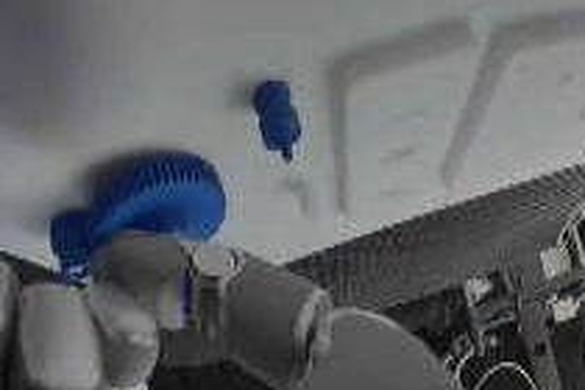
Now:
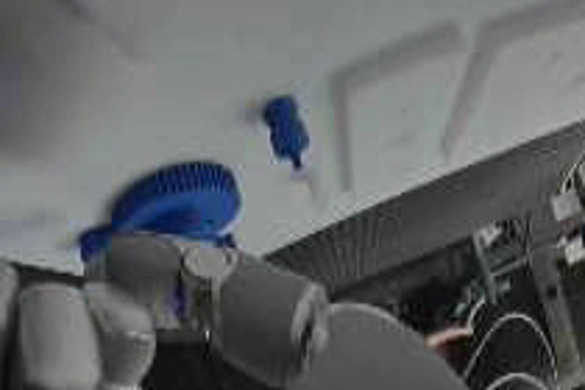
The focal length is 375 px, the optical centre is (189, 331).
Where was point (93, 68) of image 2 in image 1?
[63, 13]
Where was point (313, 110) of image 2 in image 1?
[308, 103]
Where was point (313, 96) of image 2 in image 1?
[308, 86]
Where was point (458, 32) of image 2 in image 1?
[469, 29]
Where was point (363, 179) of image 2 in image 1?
[359, 197]
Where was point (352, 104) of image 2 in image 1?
[351, 101]
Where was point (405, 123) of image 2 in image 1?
[407, 135]
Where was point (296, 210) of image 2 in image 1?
[285, 225]
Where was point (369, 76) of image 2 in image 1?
[370, 68]
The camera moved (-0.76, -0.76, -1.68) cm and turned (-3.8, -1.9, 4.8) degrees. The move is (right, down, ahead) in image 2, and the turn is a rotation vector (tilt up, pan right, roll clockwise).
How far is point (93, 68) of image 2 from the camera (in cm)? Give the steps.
Match in image 1: (63, 13)
Lens distortion: too large to triangulate
Estimated depth ≈ 8.9 cm
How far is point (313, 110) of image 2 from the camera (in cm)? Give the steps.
Match in image 1: (308, 103)
Lens distortion: too large to triangulate
Estimated depth ≈ 13.3 cm
